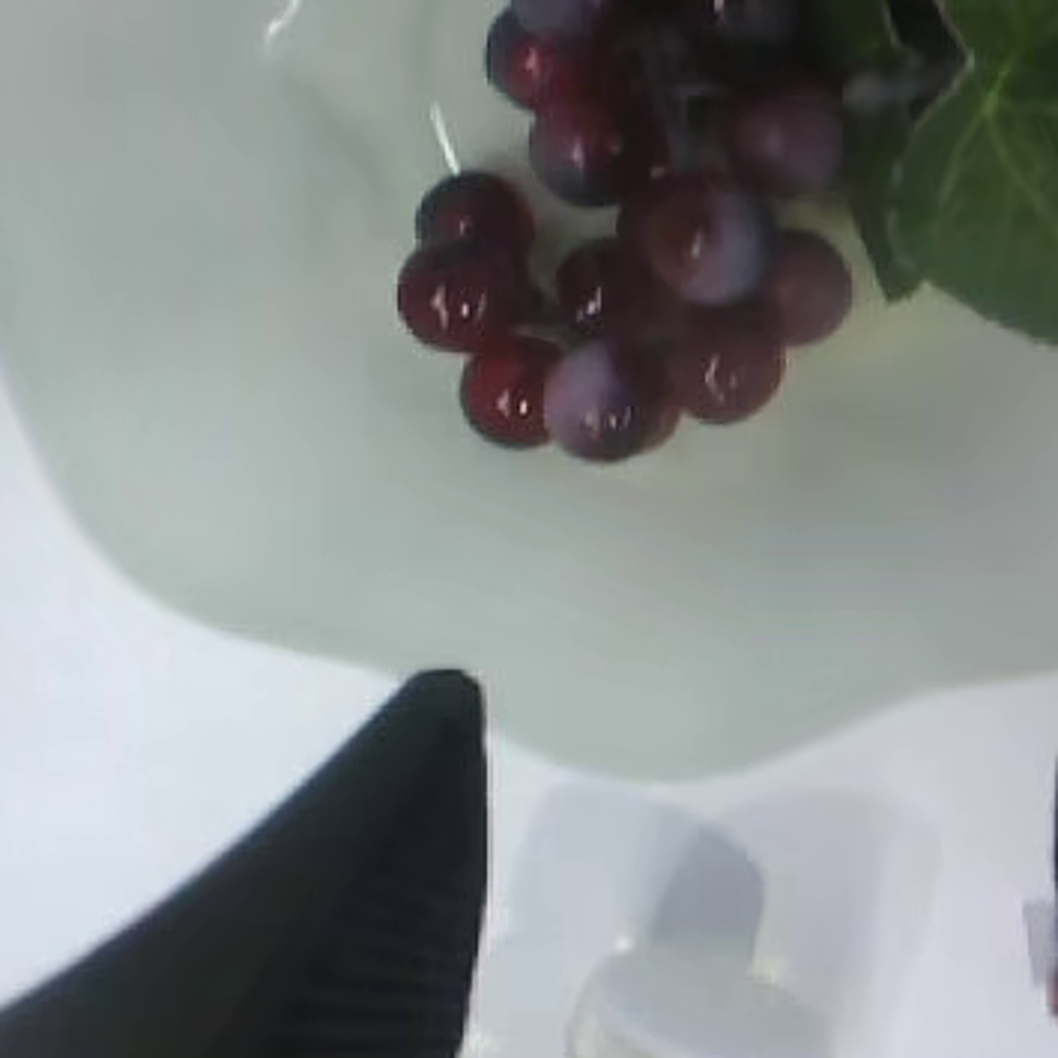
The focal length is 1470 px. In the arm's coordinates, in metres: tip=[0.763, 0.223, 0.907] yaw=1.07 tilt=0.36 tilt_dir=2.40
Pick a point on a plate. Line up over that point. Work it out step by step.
Plate: at (171, 19)
Going straight down, the gripper lands at: (696, 545)
Gap right in the image ≈ -0.083 m
Gap up in the image ≈ 0.085 m
Image right, in the arm's axes = (cos(yaw), sin(yaw)) = (cos(1.07), sin(1.07)) = (0.480, 0.877)
Image up, in the arm's axes = (-sin(yaw), cos(yaw)) = (-0.877, 0.480)
Move = gap right × image right + gap up × image up = -0.083 × (0.480, 0.877) + 0.085 × (-0.877, 0.480) = (-0.114, -0.032) m
Goal = tip + move = (0.763, 0.223) + (-0.114, -0.032) = (0.649, 0.191) m
Distance to move = √((-0.114)² + (-0.032)²) = 0.118 m
Already lined up (within 0.02 m)? 0.118 ≥ 0.02, so no
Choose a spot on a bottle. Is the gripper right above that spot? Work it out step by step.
Bottle: at (691, 1056)
Going straight down, the gripper lands at: (696, 545)
Gap right in the image ≈ -0.002 m
Gap up in the image ≈ -0.069 m
Image right, in the arm's axes = (cos(yaw), sin(yaw)) = (cos(1.07), sin(1.07)) = (0.480, 0.877)
Image up, in the arm's axes = (-sin(yaw), cos(yaw)) = (-0.877, 0.480)
Move = gap right × image right + gap up × image up = -0.002 × (0.480, 0.877) + (-0.069) × (-0.877, 0.480) = (0.060, -0.035) m
Goal = tip + move = (0.763, 0.223) + (0.060, -0.035) = (0.823, 0.188) m
Distance to move = √(0.060² + (-0.035)²) = 0.069 m
Lined up (within 0.02 m)? 0.069 ≥ 0.02, so no
